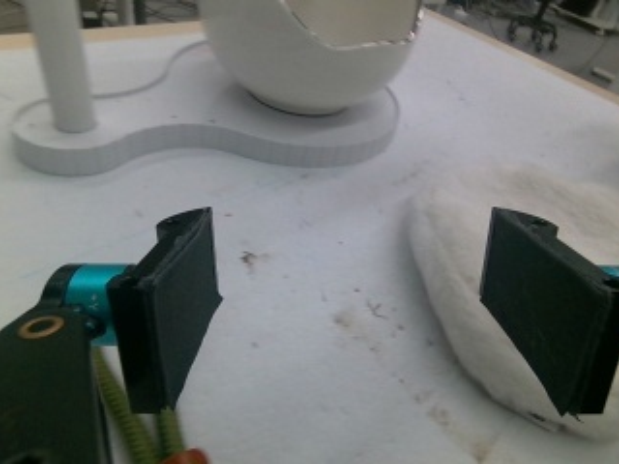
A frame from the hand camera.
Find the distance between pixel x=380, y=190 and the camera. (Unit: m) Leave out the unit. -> 0.253
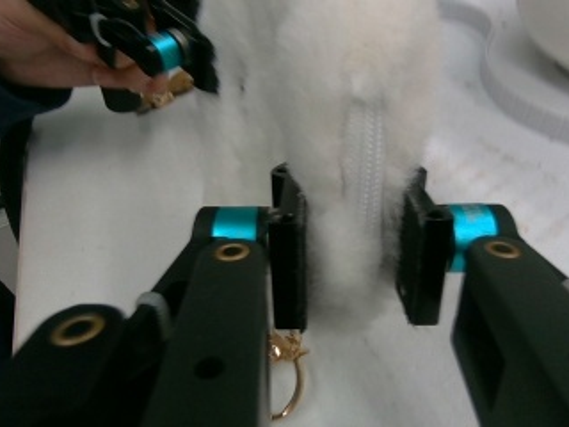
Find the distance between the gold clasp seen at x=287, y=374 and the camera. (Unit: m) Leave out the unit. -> 0.148
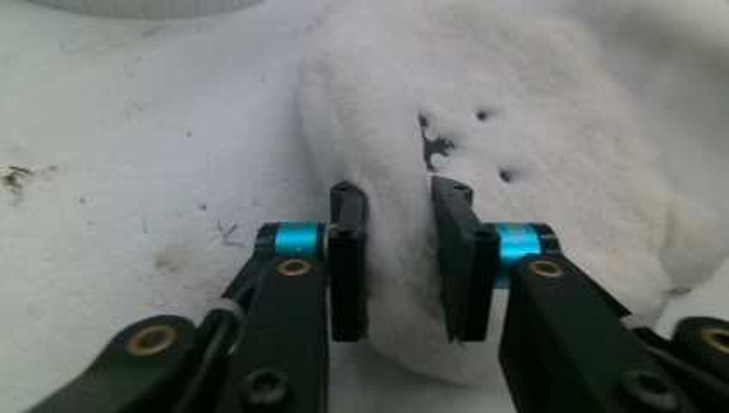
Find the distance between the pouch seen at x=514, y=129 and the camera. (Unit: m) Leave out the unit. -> 0.127
